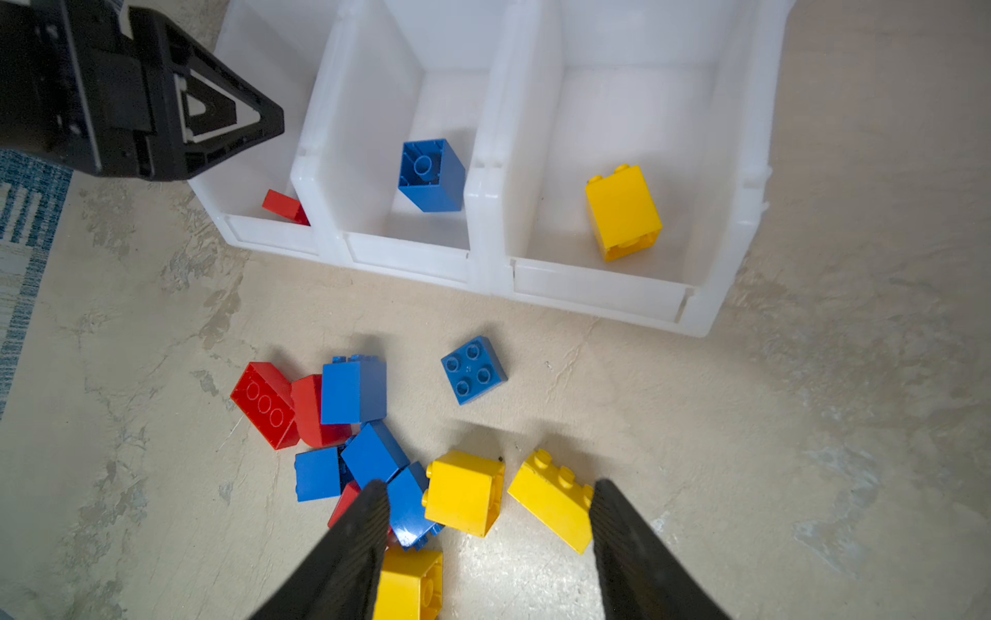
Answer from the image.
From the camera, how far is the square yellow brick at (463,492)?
20.9 centimetres
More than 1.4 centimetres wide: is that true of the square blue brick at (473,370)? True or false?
True
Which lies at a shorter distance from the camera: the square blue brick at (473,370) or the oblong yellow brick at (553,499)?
The oblong yellow brick
